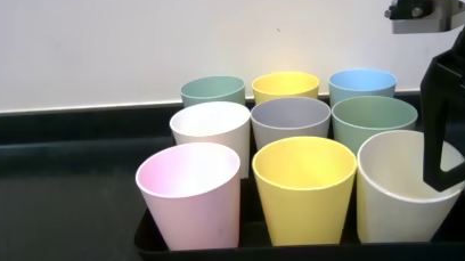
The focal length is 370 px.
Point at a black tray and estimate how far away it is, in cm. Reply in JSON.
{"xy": [350, 260], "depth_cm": 26.8}
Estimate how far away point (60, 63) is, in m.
0.461
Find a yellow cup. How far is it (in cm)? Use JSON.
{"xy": [304, 165], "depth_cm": 30.4}
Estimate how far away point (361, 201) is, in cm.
26.7
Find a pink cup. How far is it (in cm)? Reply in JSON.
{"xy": [187, 177], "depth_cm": 28.8}
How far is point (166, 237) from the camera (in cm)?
26.8
